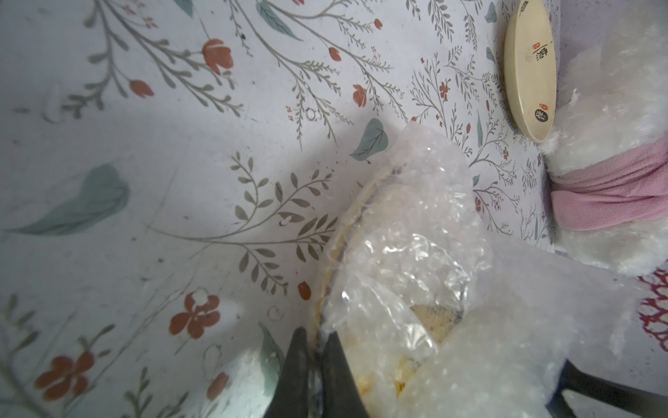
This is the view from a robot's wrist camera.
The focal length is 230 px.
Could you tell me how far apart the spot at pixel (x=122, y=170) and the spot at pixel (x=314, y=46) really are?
0.098 meters
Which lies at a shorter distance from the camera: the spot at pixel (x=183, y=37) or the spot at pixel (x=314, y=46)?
The spot at pixel (x=183, y=37)
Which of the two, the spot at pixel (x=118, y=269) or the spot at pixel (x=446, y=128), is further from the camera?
The spot at pixel (x=446, y=128)
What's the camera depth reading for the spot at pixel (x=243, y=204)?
0.096 meters
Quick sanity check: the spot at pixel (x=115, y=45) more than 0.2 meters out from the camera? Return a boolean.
False
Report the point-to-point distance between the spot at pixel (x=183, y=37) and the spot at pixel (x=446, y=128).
0.180 meters
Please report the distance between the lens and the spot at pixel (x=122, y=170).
0.075 meters
